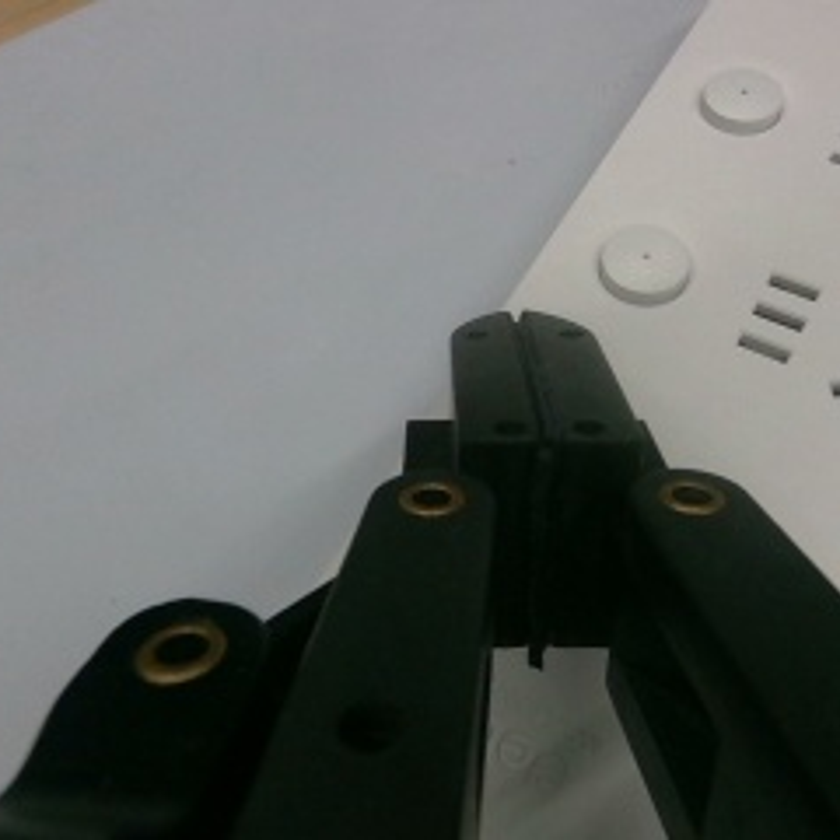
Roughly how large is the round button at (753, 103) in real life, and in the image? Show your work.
Real size ≈ 1.4 cm
Endpoints: (701, 103), (782, 103)
Apparent size = 782 - 701 = 81 px
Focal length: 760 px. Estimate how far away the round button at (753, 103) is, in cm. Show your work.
Distance = focal length * real size / apparent size = 760 * 1.4 / 81 = 13.1 cm
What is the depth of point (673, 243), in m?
0.12
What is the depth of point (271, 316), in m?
0.17
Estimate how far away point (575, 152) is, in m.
0.18
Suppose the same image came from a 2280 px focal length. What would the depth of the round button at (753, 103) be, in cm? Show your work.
Distance = focal length * real size / apparent size = 2280 * 1.4 / 81 = 39.4 cm
